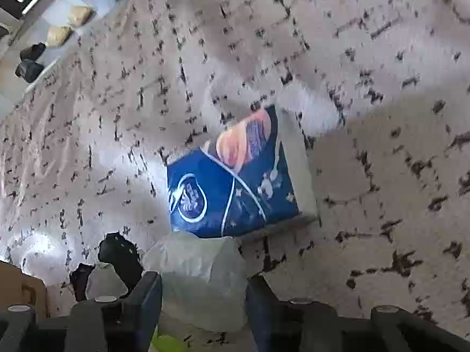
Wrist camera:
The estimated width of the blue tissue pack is 5.0cm.
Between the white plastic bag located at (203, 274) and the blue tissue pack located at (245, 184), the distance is 5.1cm.
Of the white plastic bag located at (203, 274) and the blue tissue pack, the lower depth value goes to the white plastic bag.
